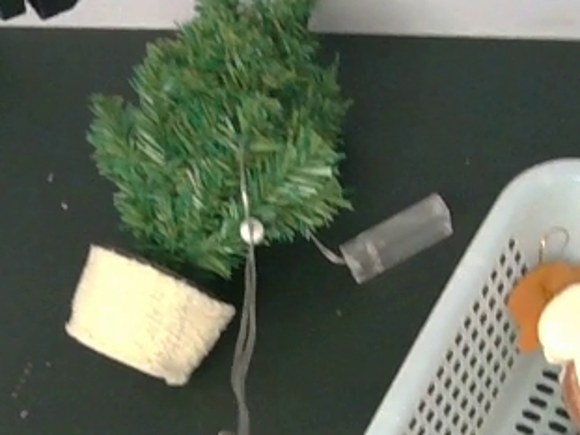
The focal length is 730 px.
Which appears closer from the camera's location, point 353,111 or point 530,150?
point 530,150

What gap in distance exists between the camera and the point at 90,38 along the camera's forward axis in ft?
2.490

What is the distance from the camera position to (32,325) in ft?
1.948

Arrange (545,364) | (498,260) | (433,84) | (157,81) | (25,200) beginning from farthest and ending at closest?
(25,200) → (433,84) → (157,81) → (545,364) → (498,260)

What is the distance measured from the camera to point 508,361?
0.447 m

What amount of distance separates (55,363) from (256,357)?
17.3 centimetres

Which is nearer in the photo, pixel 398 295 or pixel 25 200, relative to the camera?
pixel 398 295

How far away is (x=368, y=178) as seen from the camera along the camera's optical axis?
1.880ft

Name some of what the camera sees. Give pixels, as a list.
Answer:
- light string [245, 335]

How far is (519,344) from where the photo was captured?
450mm

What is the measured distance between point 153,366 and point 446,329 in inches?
7.77

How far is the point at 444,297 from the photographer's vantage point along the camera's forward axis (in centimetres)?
39.4

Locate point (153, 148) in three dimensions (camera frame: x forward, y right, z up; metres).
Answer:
(0.515, -0.096, 0.048)

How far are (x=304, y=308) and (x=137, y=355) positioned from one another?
5.10 inches

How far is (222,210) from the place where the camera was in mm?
498

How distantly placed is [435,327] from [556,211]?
0.331 ft

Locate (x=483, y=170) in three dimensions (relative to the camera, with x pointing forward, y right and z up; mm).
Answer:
(549, 138, 32)

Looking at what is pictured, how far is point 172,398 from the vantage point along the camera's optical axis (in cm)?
52.4
